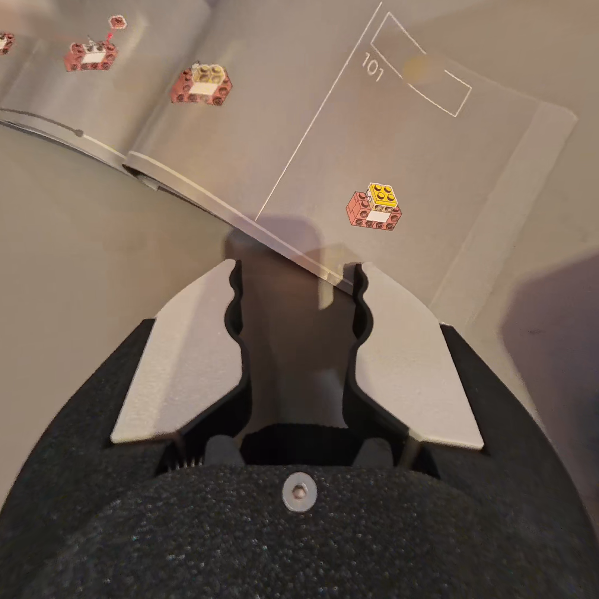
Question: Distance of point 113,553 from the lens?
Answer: 1.8 inches

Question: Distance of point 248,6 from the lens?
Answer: 5.0 inches

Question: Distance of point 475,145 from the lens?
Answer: 5.7 inches

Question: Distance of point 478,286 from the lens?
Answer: 5.7 inches

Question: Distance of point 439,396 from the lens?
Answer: 2.8 inches

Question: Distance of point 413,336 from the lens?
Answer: 3.5 inches

